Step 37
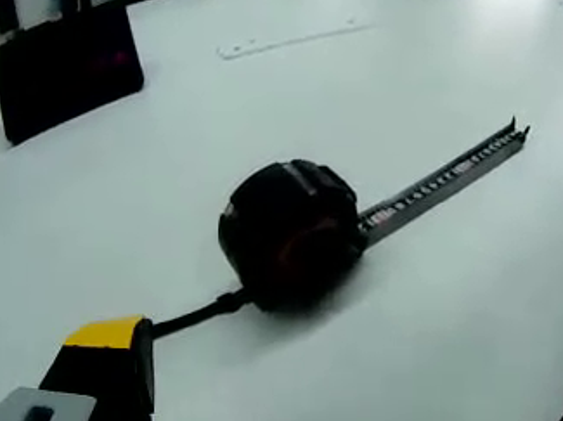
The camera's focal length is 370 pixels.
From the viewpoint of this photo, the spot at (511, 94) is 416 millimeters away.
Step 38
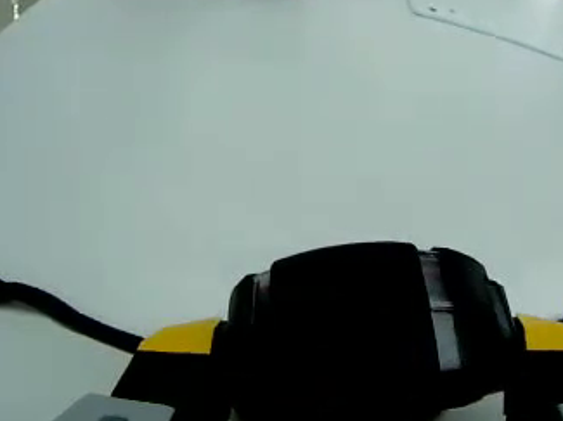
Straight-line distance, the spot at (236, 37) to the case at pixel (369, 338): 290 millimeters.
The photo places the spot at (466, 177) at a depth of 221 millimeters.
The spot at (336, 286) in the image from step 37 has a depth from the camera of 253 millimeters.
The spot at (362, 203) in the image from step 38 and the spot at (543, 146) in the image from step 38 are 185 millimeters apart.
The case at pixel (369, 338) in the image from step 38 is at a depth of 77 millimeters.
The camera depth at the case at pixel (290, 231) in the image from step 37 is 194 millimeters.
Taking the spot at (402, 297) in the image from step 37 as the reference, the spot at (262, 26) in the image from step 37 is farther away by 400 millimeters.
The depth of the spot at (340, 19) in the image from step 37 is 649 millimeters.
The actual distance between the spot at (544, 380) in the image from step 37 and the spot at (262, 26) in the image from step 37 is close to 691 millimeters.
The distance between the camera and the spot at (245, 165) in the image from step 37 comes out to 353 millimeters.
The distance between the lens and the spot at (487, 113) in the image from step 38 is 267 millimeters.
